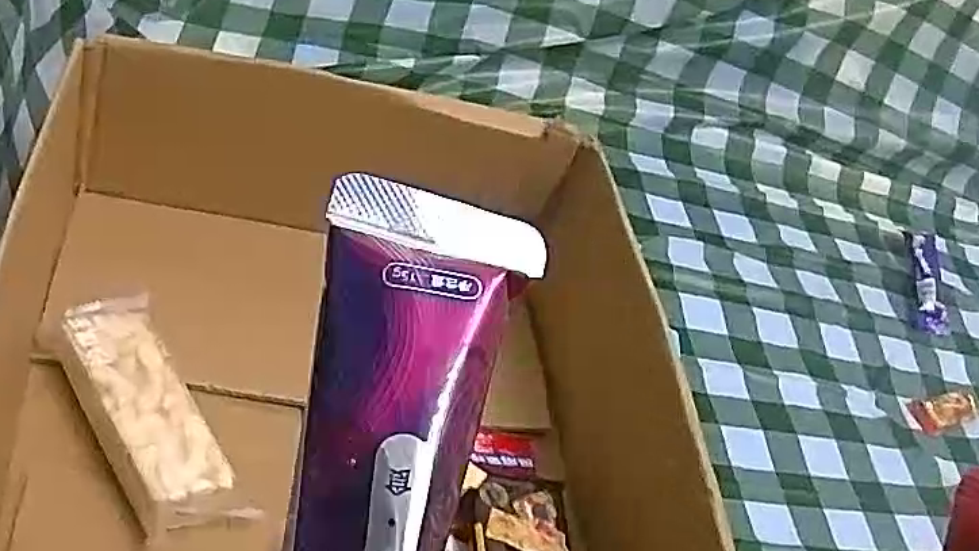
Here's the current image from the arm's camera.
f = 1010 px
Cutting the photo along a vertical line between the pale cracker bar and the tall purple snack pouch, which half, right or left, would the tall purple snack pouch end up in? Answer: right
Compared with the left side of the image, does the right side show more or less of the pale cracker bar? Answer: less
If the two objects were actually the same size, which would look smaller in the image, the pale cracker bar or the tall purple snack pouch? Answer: the pale cracker bar
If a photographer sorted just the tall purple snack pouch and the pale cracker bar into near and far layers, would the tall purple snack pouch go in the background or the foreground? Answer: the foreground
